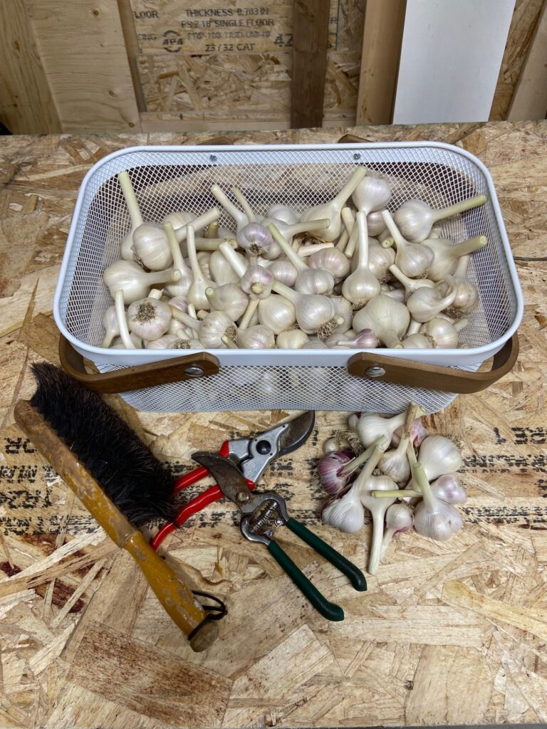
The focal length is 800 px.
distance camera to the garlic bulb pile at <298, 273>	0.753 m
real distance the garlic bulb pile at <298, 273> to the red-handled pruning shears at <244, 461>	0.184 m
distance from camera to the green-handled pruning shears at <269, 520>	0.679 m
